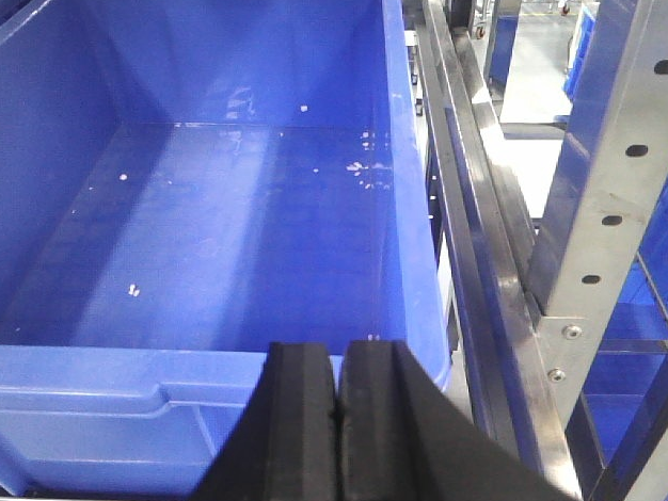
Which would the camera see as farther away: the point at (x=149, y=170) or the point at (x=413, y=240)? the point at (x=149, y=170)
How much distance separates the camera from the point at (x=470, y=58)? approximately 29.8 in
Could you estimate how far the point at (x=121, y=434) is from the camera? approximately 10.7 in
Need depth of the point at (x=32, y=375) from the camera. approximately 8.4 in
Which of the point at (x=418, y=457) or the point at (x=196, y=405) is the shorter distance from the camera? the point at (x=418, y=457)
